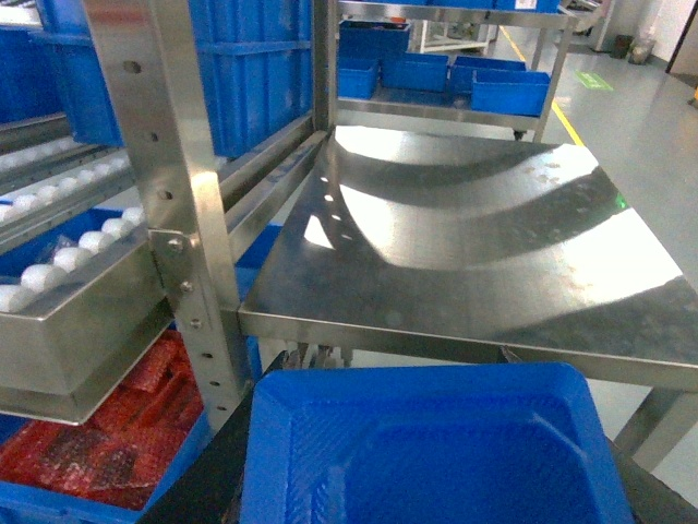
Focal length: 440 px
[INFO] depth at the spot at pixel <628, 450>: 552 millimeters
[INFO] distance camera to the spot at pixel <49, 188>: 566 millimeters
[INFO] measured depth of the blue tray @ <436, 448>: 60 millimeters
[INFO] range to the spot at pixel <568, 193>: 758 millimeters
